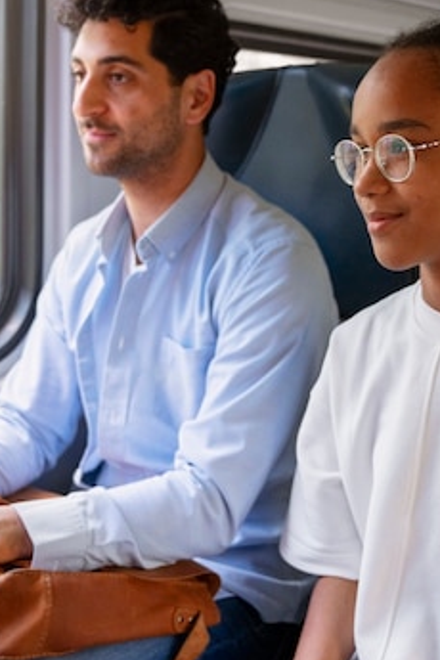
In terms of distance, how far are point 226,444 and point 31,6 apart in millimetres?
1181

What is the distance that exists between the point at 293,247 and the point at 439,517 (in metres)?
0.63

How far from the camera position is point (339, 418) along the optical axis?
1.43 meters

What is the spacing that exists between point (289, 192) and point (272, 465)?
0.60 m

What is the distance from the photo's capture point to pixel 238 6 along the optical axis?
2.68 m

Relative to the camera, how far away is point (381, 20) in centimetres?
310

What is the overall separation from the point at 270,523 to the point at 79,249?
2.23 ft

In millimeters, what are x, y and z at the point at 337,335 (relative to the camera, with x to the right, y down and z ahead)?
(165, 8, 1478)

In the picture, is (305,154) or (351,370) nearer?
(351,370)

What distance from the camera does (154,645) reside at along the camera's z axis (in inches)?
62.8

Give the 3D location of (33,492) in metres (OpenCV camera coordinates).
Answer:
(-0.36, 0.31, 2.03)

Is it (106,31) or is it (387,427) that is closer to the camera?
(387,427)

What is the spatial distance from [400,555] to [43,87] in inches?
57.7

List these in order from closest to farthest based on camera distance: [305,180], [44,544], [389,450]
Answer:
[389,450], [44,544], [305,180]

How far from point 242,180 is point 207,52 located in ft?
0.97

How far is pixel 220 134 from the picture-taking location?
222 cm

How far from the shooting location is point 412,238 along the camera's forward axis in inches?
50.2

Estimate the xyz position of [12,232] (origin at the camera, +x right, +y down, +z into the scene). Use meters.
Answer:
(-0.47, -0.22, 2.40)

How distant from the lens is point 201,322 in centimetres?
183

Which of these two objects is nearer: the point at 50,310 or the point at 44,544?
the point at 44,544

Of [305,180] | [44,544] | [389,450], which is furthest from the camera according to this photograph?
[305,180]

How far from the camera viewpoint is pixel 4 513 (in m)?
1.66

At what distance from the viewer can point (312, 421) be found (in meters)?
1.48
